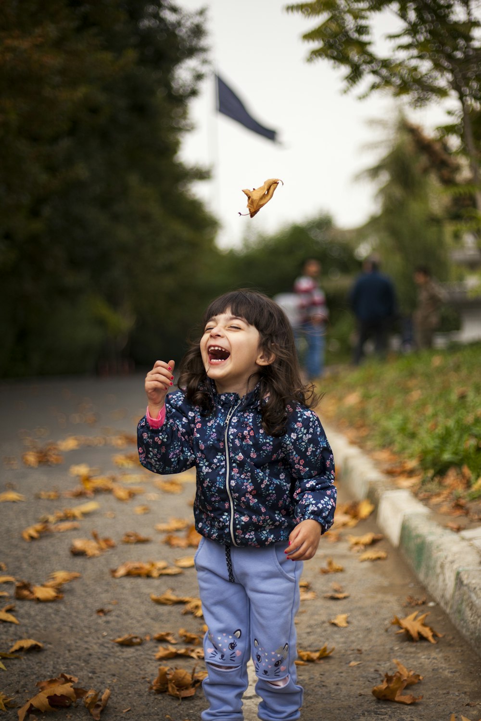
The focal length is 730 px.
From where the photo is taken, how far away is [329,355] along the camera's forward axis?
2811 cm

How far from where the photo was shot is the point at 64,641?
10.1ft

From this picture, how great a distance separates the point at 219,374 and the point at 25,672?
1445mm

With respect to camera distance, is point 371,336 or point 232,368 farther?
point 371,336

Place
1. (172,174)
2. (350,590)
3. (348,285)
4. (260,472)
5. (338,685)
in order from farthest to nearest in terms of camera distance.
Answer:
(348,285)
(172,174)
(350,590)
(338,685)
(260,472)

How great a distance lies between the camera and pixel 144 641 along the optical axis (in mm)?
3121

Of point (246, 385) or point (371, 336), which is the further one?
point (371, 336)

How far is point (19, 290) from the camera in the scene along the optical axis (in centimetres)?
1477

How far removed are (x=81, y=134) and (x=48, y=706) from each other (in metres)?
13.6

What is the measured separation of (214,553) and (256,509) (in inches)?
8.7

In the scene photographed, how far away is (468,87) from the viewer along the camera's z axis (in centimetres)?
653

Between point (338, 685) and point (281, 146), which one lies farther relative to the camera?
point (281, 146)

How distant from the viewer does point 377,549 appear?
4215mm

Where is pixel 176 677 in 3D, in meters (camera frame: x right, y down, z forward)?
(-0.24, 1.19, 2.72)

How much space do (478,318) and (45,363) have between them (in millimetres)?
11354

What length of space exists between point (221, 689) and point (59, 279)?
13.8 m

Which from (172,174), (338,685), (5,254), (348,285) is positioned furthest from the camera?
(348,285)

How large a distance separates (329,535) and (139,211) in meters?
14.4

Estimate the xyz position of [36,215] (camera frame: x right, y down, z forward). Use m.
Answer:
(-4.00, -2.85, 14.26)

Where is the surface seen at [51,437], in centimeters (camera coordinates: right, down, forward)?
(-225, 91, 866)

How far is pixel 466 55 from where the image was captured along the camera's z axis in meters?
6.30

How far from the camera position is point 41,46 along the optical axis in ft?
26.1

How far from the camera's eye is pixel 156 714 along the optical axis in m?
2.52
